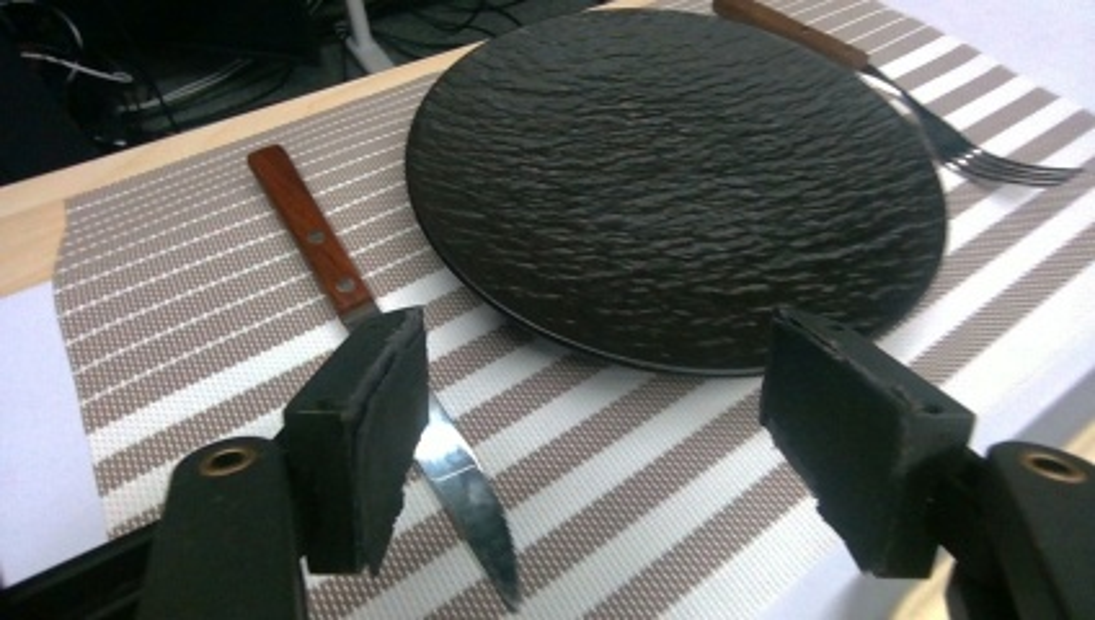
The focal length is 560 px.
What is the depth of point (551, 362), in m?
0.191
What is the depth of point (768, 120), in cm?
25.2
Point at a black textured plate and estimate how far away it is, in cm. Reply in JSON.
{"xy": [670, 182], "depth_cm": 23.1}
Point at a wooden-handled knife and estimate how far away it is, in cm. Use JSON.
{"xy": [337, 275], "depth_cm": 20.0}
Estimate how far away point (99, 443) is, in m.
0.169
